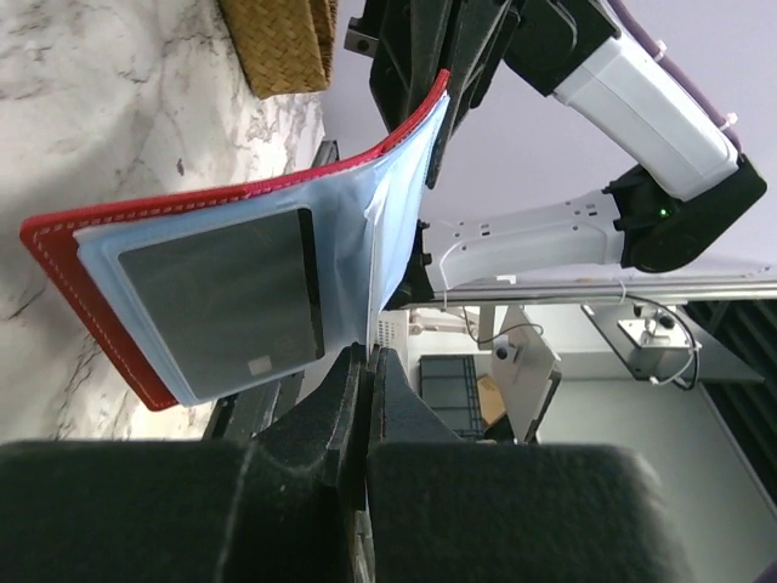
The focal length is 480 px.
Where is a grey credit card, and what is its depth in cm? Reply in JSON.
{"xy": [231, 298], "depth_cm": 15.6}
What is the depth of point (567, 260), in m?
0.481
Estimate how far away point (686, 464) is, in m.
3.039
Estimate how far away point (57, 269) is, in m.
0.128
